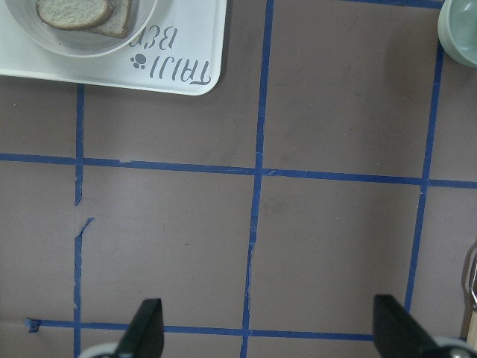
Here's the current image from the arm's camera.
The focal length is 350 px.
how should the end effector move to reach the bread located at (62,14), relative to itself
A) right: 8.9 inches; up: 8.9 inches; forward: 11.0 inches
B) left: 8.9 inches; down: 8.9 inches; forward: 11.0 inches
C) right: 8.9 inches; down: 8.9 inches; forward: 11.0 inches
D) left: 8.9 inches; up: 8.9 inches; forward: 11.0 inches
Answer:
D)
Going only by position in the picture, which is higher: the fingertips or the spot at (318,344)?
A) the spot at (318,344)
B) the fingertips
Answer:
B)
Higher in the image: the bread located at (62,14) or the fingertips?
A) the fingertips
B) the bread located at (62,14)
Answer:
B)
